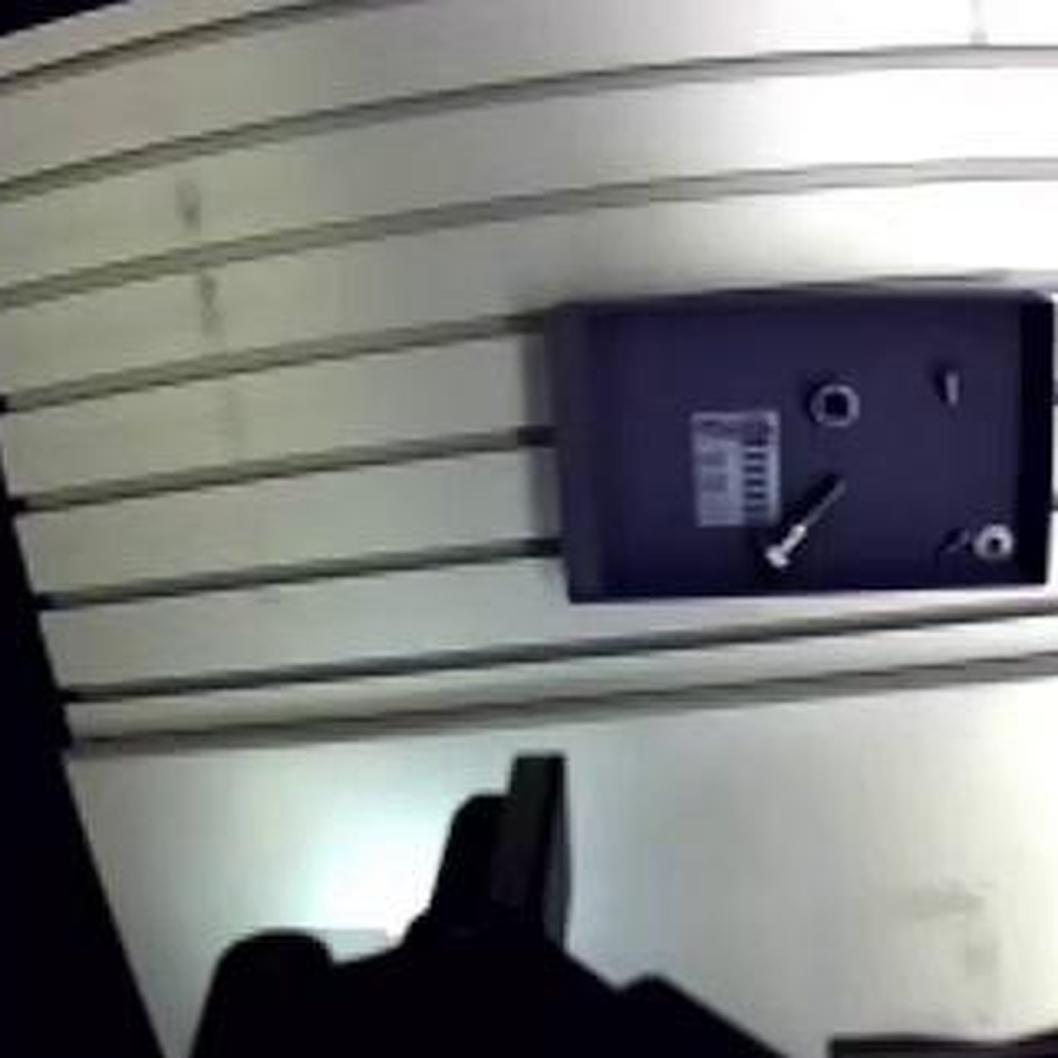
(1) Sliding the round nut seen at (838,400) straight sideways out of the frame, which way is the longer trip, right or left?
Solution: Left.
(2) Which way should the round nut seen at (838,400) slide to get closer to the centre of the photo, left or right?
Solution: Left.
